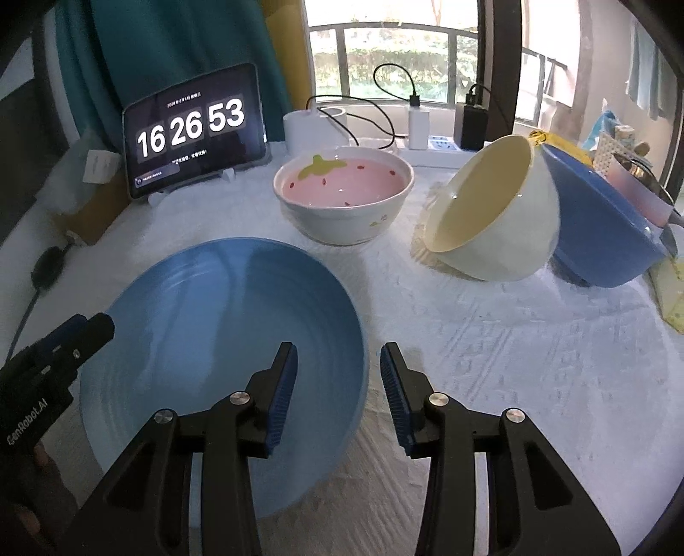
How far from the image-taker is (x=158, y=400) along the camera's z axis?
141 millimetres

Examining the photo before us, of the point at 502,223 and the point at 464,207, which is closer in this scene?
the point at 502,223

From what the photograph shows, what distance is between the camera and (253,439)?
0.063m

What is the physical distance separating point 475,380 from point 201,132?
446 millimetres

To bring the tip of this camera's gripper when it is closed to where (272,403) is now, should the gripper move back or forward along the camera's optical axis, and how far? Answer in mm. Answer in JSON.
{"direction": "back", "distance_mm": 53}

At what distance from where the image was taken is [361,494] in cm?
10.6

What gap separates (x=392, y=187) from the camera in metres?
0.234

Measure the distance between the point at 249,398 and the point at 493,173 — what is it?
0.750ft

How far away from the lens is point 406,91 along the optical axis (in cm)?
148.5

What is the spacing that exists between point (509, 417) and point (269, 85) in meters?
0.454

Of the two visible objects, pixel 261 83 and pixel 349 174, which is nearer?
pixel 349 174

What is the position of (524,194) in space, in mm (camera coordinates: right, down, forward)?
(101, -46, 111)

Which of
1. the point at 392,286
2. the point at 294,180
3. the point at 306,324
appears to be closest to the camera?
the point at 306,324

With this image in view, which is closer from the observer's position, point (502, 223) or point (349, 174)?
point (502, 223)

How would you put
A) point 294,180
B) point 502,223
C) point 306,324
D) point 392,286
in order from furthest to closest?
point 294,180
point 392,286
point 306,324
point 502,223

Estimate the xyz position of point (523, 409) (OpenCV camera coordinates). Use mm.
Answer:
(118, 83, 122)

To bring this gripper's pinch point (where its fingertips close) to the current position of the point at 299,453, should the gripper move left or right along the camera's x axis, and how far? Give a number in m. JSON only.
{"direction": "left", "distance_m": 0.023}

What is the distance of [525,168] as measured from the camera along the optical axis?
0.450ft

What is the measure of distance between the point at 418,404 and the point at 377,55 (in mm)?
1972

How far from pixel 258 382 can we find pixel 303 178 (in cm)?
21.0

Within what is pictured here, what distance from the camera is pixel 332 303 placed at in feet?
0.516

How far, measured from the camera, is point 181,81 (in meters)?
0.275

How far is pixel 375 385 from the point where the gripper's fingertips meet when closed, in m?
0.040

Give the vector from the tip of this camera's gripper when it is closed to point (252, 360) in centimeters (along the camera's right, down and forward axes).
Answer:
(-5.8, 1.6, 3.2)

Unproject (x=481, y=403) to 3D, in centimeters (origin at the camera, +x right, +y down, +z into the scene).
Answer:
(8.8, 7.6, 13.2)

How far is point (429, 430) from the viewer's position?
2.67 inches

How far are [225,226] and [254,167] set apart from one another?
147 millimetres
